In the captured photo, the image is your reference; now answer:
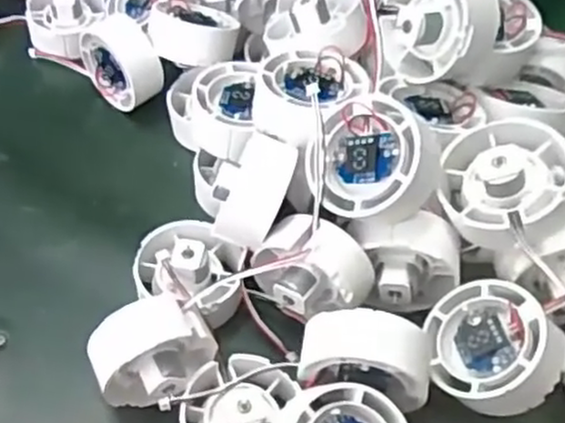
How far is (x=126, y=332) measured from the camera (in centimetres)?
29.8

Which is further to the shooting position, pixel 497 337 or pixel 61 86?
pixel 61 86

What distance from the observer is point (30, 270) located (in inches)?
14.73

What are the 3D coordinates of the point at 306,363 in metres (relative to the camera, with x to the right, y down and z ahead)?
(0.010, 0.066, 0.315)

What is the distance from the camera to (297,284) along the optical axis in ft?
1.112

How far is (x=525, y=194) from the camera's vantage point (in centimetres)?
33.5

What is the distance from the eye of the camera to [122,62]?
419 mm

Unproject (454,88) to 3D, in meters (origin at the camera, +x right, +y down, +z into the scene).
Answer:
(0.085, -0.062, 0.388)

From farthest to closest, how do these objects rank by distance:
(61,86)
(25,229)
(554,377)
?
(61,86)
(25,229)
(554,377)

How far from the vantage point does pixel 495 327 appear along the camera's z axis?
0.327 m

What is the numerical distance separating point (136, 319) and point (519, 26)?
24.8 cm

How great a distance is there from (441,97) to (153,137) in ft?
0.552

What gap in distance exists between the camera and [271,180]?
13.85 inches

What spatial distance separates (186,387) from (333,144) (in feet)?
0.422

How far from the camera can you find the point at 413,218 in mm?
339

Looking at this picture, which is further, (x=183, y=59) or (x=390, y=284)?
(x=183, y=59)

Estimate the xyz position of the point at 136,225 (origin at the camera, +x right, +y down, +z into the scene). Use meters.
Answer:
(-0.084, 0.008, 0.405)

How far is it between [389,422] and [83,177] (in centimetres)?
22.9

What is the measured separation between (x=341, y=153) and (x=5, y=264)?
0.187m

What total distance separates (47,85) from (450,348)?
0.325 m

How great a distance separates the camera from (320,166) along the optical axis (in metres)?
0.339

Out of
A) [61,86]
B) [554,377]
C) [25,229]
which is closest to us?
[554,377]
